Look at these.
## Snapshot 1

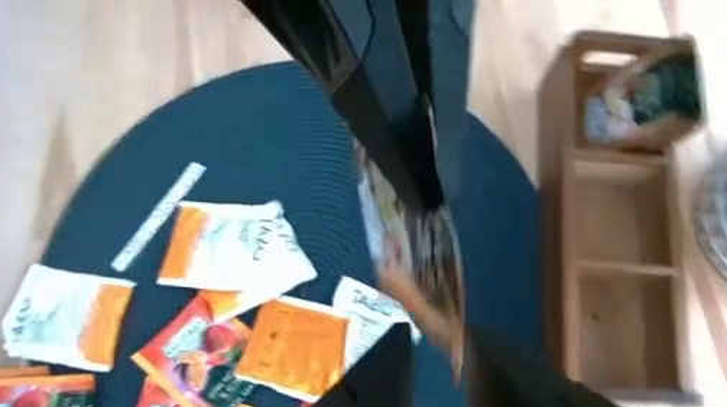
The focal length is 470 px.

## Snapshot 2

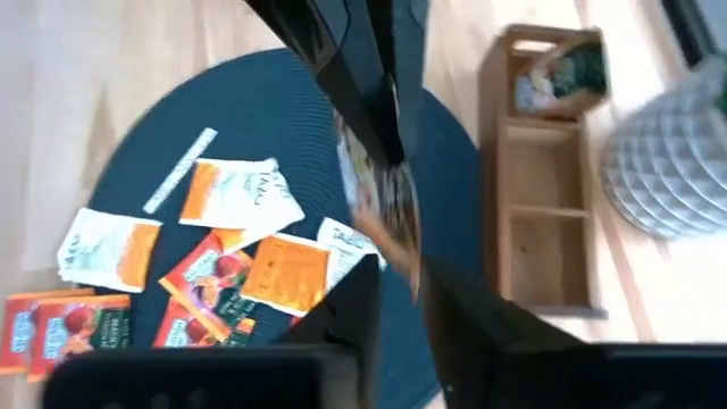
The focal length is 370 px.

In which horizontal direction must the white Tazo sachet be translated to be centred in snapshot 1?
Right

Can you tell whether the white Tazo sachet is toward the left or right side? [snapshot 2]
Left

